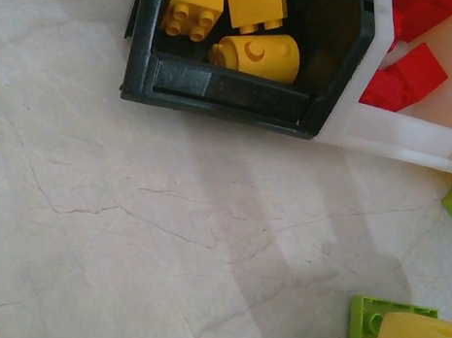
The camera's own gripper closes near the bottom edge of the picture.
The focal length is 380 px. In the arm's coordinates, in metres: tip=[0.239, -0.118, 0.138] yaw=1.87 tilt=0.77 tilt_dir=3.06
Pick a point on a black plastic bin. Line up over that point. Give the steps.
Black plastic bin: pixel (218, 92)
Where the gripper would land: (107, 310)
Gap right in the image: about 0.049 m
Gap up in the image: about 0.115 m
Image right, in the arm's axes = (cos(yaw), sin(yaw)) = (cos(1.87), sin(1.87)) = (-0.295, 0.956)
Image up, in the arm's axes = (-sin(yaw), cos(yaw)) = (-0.956, -0.295)
Move = gap right * image right + gap up * image up = 0.049 * (-0.295, 0.956) + 0.115 * (-0.956, -0.295) = (-0.124, 0.013) m
Target = tip + move = (0.239, -0.118) + (-0.124, 0.013) = (0.115, -0.105) m
Length of the move = sqrt((-0.124)^2 + 0.013^2) = 0.125 m
Lined up before the move (within 0.02 m)? 0.125 >= 0.02, so no
